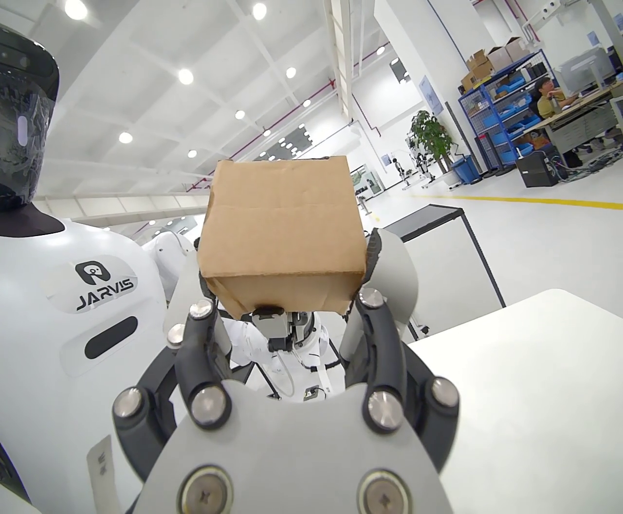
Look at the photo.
what depth is the surface at 344,197 at
[m] No need to be exact. Number only.
0.11
Determine whether the carton at pixel 283,229 is located at a distance greater than 0.2 meters from the camera. Write 1 for yes and 0 for no.
0
how far away is the surface at 255,273 from the camera in this shot
[m] No need to be exact. Number only.
0.10
depth of the surface at 358,398
[m] No need to be exact. Number only.
0.06
the surface at 440,70 further than 2 meters from cam
Write 1 for yes and 0 for no.
1
Guess how far the surface at 124,496 is from the lens. [m] No need to be exact. Number only.
0.25
How far away from the viewer does the surface at 511,269 sit, in m? No need to be exact. Number only.
1.80
Say the depth of the surface at 453,293. [m] No need to be exact. Number only.
0.94
